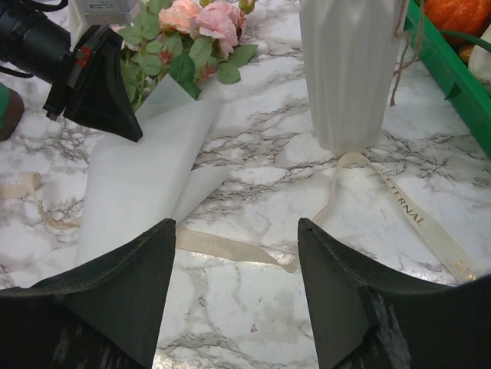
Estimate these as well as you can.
Q1. If the leaf at (242,54) were put where the cream ribbon at (461,265) is and the cream ribbon at (461,265) where the leaf at (242,54) is, would the cream ribbon at (461,265) be moving toward the camera?
A1. no

Q2. To pan the camera from the vase at (350,42) toward the leaf at (242,54), which way should it not turn, left or right?
A2. right

Q3. Which way would a fan aimed from the leaf at (242,54) at the vase at (350,42) push the air, left or right as seen by the camera?
A3. right

Q4. If the gripper pushed the cream ribbon at (461,265) sideways away from itself, which way would the cream ribbon at (461,265) slide, left or right, from the camera's view?
A4. right

